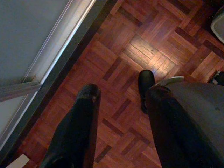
> What's the as-the-crow-flies distance from the parquet floor at (140, 52) to the spot at pixel (15, 122) (centimeters)? Digits only.
61.4
> What's the as-the-crow-flies distance from the spot at pixel (179, 111) to the spot at pixel (12, 162) (centimeters)? Digits only.
91.7
> What's the as-the-crow-flies distance from the spot at pixel (21, 154) to the spot at pixel (112, 147) (centimeters)? Digits only.
49.9
> What's the as-the-crow-flies distance from the spot at pixel (31, 99) to the spot at pixel (80, 73) (centimeters)? Digits only.
22.5
